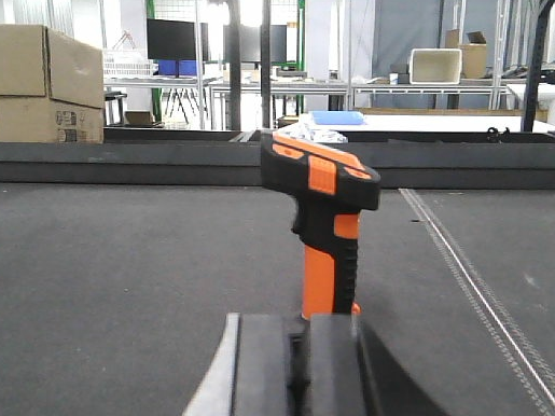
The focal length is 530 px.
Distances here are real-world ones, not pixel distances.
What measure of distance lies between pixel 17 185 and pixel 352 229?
0.828 metres

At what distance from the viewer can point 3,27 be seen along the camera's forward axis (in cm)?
99.4

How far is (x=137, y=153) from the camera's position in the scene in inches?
39.92

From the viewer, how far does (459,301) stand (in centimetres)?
54.5

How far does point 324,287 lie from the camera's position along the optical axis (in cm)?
42.9

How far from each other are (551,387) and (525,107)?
182.5 centimetres

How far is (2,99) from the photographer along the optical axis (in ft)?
3.421

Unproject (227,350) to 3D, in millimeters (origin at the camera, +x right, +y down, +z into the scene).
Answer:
(-10, 28, 104)

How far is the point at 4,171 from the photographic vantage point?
1043mm

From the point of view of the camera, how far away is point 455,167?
3.226 ft

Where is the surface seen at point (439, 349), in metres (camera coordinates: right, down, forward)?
(0.138, 0.122, 0.454)

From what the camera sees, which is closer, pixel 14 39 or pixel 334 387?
pixel 334 387

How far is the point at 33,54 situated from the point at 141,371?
2.583ft

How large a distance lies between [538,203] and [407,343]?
55.7 cm

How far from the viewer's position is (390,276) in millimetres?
607

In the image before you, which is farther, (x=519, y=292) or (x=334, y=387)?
(x=519, y=292)

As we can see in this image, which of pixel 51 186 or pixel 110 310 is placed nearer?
pixel 110 310

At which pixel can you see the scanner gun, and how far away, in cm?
(323, 226), 40.1 cm
